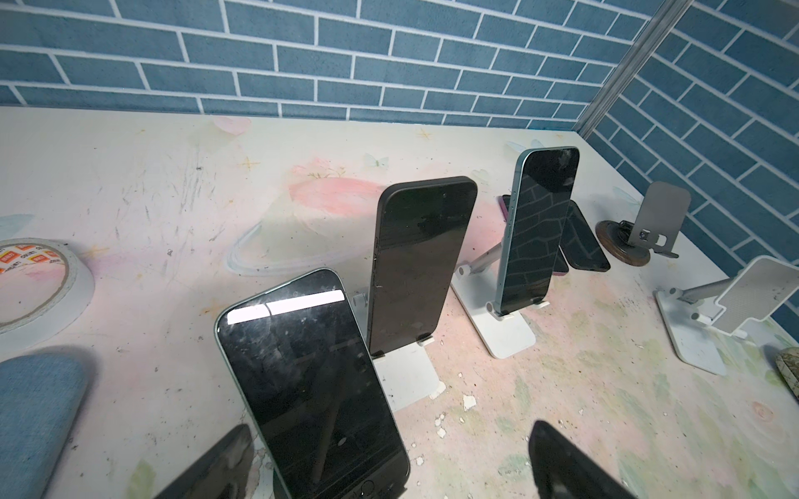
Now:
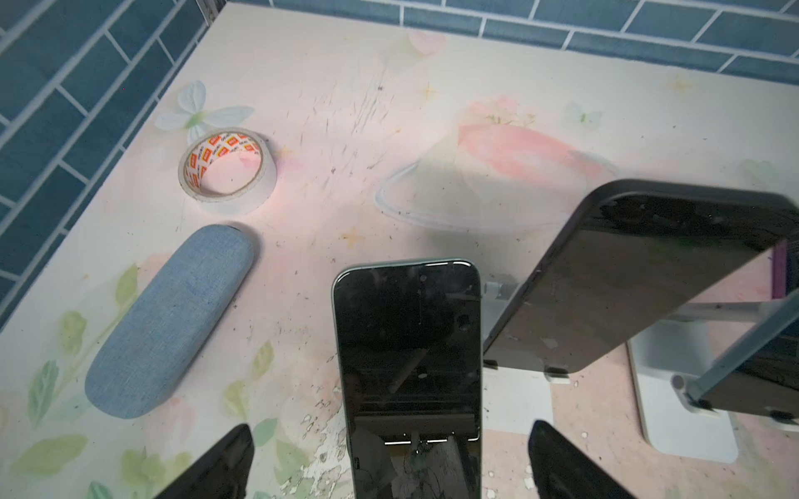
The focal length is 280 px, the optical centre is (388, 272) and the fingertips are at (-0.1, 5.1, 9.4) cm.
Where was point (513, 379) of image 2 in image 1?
[399, 359]
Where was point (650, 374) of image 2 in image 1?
[478, 312]
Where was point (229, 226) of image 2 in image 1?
[35, 354]
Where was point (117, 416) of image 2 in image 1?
out of view
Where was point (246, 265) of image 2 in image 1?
[80, 388]
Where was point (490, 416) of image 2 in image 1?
[395, 398]
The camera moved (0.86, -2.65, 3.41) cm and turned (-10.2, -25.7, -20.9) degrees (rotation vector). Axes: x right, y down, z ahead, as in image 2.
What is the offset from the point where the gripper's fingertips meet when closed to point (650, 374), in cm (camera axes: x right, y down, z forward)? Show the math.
Same point in image 1: (478, 312)
Lens distortion: small, but non-square pixels can throw off triangulation
Depth ~ 23.4 cm
Right of the camera ~ 22.0 cm
Down from the camera ~ 7.9 cm
From the fingertips = (right, down, depth) - fingertips = (22.0, 7.9, 23.4) - (-0.1, 5.1, 9.4) = (22.1, 2.8, 14.0) cm
Is that point where the fingertips would close? no
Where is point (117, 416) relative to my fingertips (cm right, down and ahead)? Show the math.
Same point in image 1: out of view, so can't triangulate
Depth ~ 21.2 cm
Right of the camera ~ -20.6 cm
Down from the camera ~ 10.1 cm
From the fingertips = (right, down, depth) - fingertips = (-20.6, 10.1, 21.2) - (-0.1, 5.1, 9.4) = (-20.5, 5.0, 11.8) cm
Is that point where the fingertips would close? no
